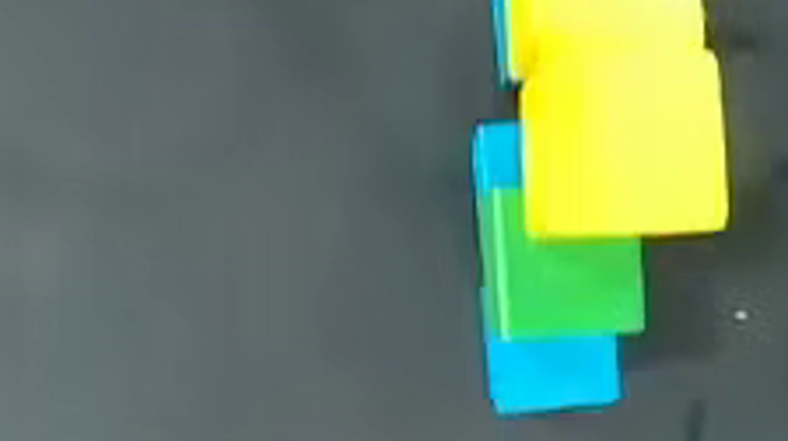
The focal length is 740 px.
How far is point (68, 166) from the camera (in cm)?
19.3
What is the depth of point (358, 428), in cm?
20.1
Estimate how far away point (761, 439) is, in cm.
20.8
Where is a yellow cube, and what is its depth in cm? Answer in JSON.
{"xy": [621, 127], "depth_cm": 11.5}
